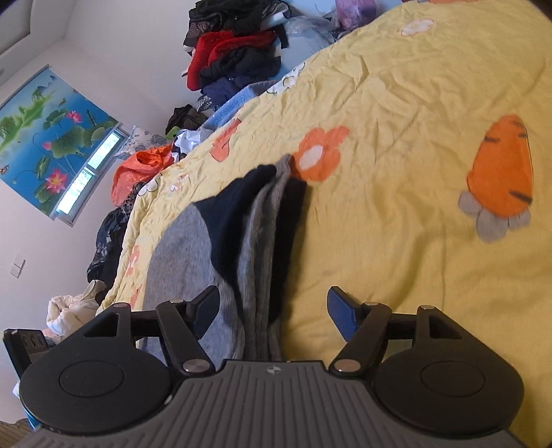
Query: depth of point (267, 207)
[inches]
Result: 8.6 inches
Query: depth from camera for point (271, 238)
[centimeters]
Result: 19.7 centimeters
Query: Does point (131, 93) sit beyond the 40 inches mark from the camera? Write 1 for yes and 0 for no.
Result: 1
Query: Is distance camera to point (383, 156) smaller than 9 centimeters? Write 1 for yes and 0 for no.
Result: 0
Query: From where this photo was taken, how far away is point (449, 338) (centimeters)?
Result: 6.6 centimeters
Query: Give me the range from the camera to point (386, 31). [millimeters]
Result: 299 millimeters
